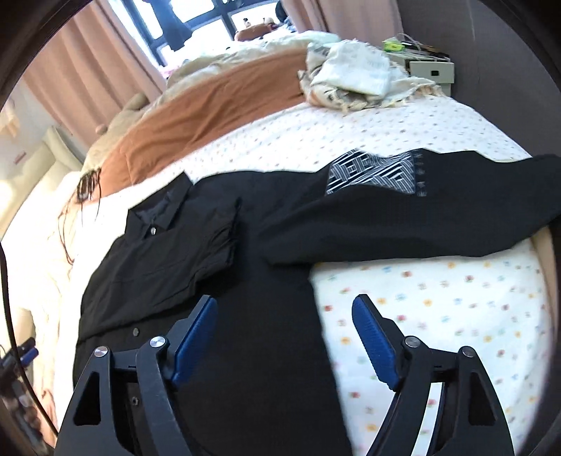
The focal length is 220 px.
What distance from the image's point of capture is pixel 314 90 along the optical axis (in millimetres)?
390

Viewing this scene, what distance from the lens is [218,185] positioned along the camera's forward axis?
346 mm

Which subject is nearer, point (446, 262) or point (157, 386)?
point (157, 386)

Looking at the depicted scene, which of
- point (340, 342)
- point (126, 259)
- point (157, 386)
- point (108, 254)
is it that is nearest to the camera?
point (157, 386)

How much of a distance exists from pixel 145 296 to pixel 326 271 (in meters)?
0.252

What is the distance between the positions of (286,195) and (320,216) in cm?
6.8

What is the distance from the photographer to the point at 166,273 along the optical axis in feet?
0.892

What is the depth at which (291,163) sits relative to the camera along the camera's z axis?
34.0 cm

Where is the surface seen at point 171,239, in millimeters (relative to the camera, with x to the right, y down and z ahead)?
(-178, -3, 311)

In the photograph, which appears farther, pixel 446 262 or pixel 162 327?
pixel 162 327

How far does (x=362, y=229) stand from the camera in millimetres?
201

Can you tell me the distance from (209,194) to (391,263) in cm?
29.5

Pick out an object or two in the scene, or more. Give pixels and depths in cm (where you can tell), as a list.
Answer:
- chest (189, 242)
- crumpled pale cloth (354, 77): 36.9 cm
- bedside box (431, 70)

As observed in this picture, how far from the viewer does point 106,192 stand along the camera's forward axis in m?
0.520

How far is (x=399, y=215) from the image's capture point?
0.197 meters

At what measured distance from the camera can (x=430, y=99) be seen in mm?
335

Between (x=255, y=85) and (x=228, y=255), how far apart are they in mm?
551

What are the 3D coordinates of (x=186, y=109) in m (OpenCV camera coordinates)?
(-0.286, -0.389, 0.504)
